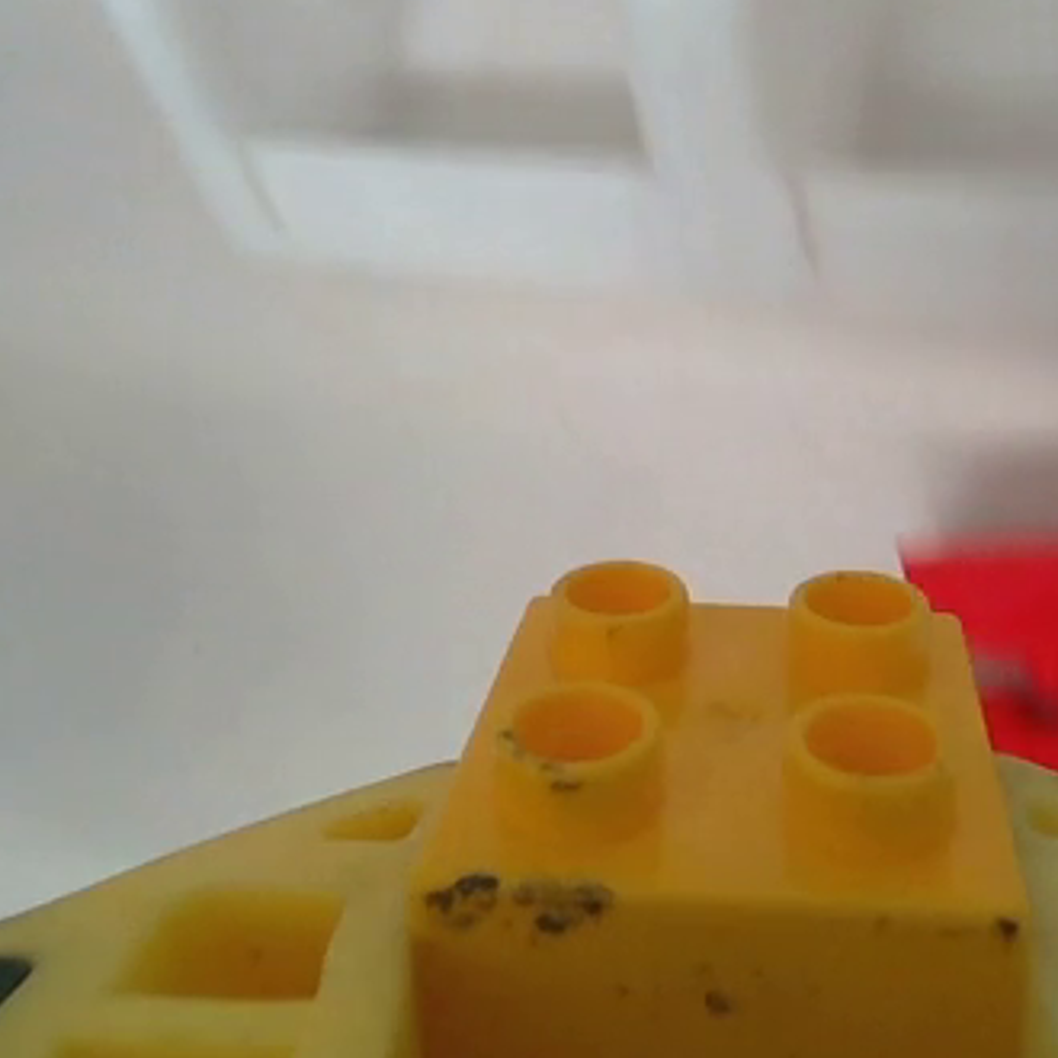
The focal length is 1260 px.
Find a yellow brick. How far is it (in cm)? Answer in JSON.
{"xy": [716, 908], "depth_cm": 6.2}
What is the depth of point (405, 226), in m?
0.256
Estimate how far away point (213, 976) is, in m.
0.068
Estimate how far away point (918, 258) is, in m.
0.211
